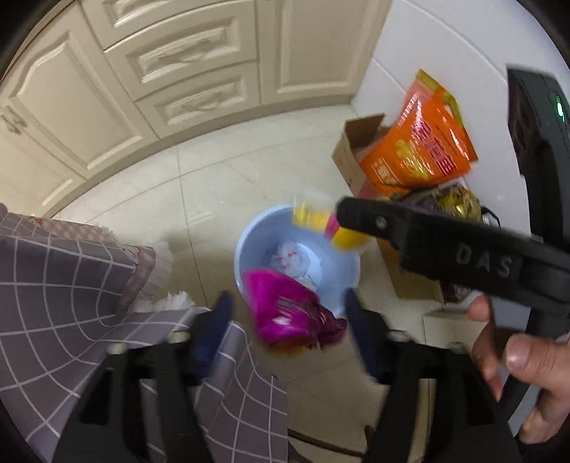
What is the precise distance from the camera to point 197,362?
0.229 ft

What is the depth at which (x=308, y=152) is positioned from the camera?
2.545 ft

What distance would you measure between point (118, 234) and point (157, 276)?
627mm

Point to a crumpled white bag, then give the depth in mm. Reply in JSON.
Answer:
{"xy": [292, 262], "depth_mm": 618}

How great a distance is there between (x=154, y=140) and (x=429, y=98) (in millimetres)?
912

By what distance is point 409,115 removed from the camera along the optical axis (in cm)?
45.3

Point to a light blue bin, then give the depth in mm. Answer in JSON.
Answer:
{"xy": [249, 246], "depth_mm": 455}

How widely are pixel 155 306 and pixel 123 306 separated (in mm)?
45

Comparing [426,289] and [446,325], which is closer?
[426,289]

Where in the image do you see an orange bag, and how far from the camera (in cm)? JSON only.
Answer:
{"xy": [420, 142], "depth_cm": 46.2}

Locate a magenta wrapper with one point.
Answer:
(289,313)

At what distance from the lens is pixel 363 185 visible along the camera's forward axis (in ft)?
1.945

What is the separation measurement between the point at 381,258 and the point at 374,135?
0.457 m

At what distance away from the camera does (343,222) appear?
0.122 m

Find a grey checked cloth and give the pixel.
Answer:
(53,285)

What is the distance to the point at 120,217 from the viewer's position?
68.6cm

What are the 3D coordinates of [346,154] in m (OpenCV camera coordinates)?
(0.181, -0.254, 0.613)

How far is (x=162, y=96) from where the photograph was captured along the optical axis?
499mm

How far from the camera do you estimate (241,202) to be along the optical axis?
719 mm

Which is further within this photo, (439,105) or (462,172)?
(462,172)

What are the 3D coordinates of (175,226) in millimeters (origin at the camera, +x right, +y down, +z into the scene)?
(-383, -41, 690)

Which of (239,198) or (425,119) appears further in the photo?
(239,198)
